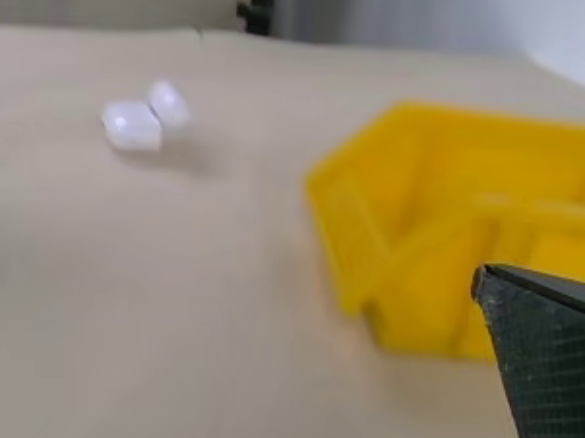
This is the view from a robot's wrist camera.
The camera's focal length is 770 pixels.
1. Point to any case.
(146, 117)
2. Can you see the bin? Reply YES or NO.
YES
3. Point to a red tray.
red tray not found
